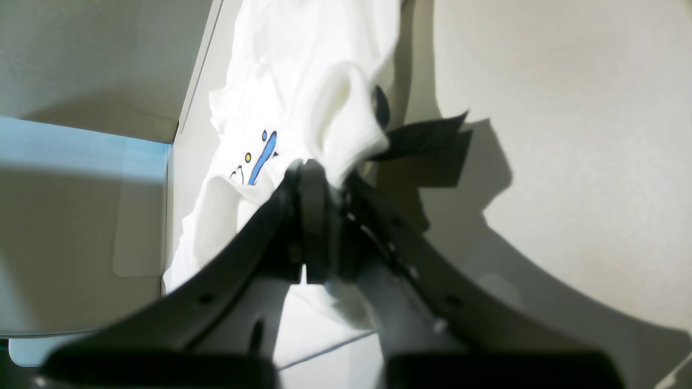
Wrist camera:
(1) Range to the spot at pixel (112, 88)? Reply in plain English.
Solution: About 549 mm.
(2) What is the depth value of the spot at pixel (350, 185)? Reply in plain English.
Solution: Maybe 102 mm.
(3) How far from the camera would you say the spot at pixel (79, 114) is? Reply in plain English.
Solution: I'd say 575 mm.
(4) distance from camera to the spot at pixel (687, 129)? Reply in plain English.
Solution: Its depth is about 74 mm.
